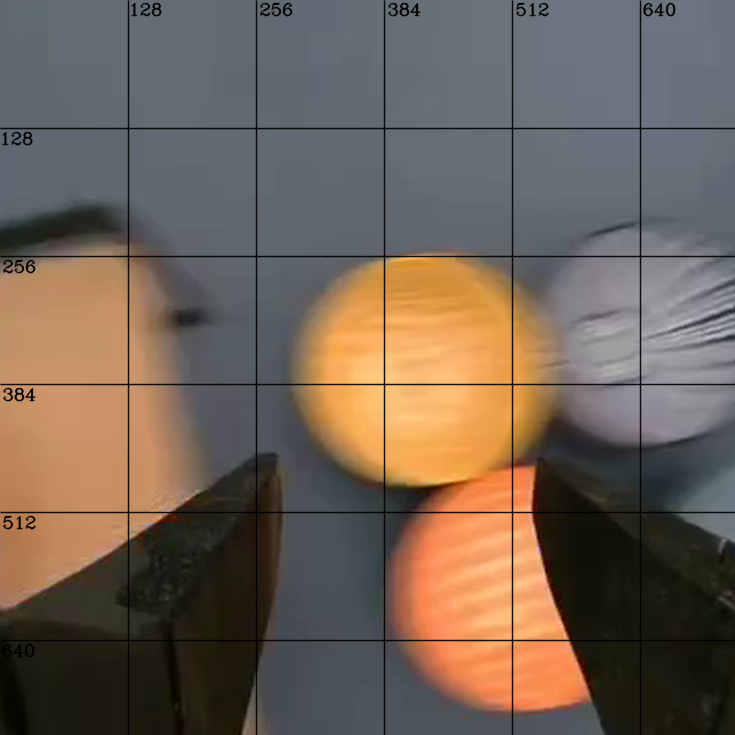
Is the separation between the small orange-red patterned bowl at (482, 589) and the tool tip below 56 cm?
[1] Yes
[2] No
[1]
